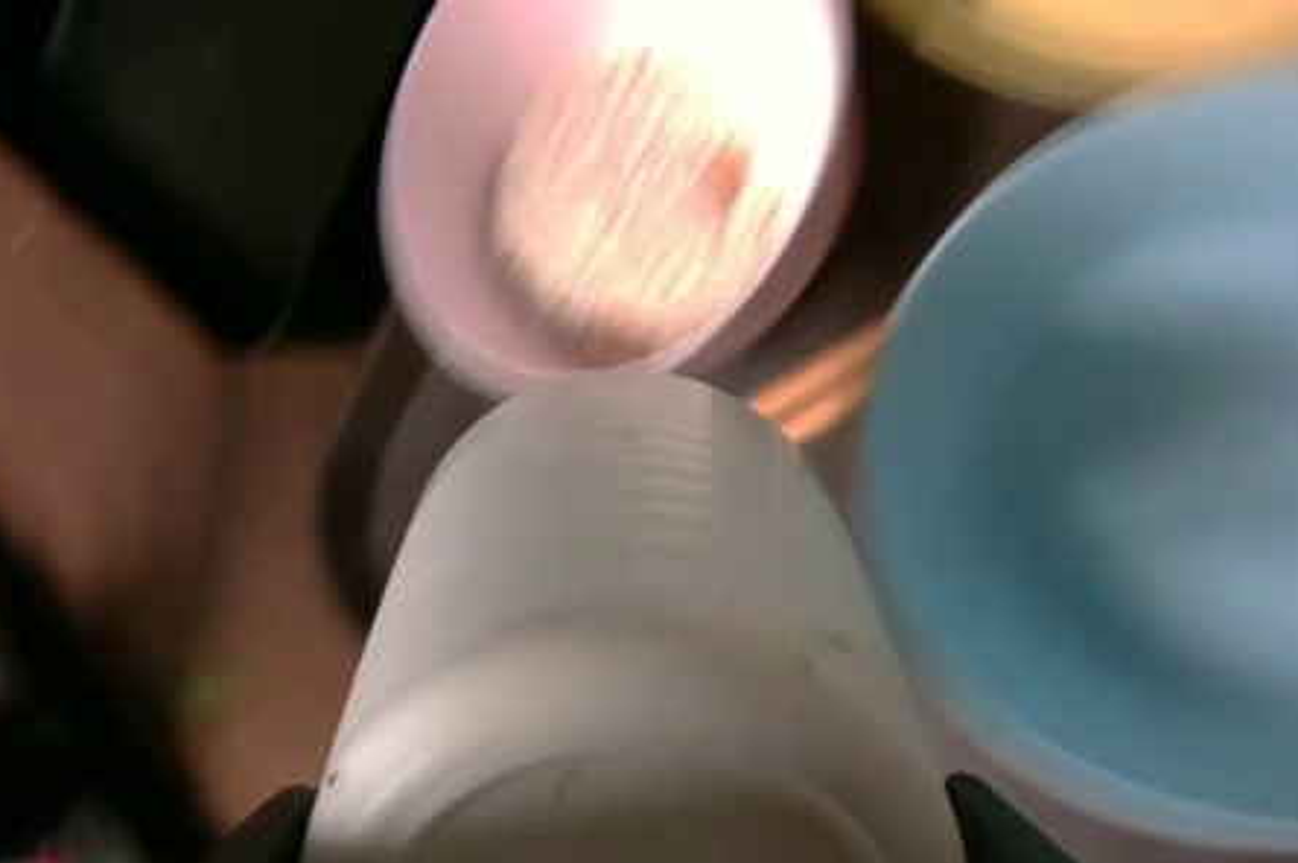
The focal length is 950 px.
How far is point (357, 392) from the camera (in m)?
0.295
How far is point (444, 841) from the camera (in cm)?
6.9
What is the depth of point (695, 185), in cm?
23.4
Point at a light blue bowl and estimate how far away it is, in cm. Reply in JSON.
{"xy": [1211, 435], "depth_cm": 18.8}
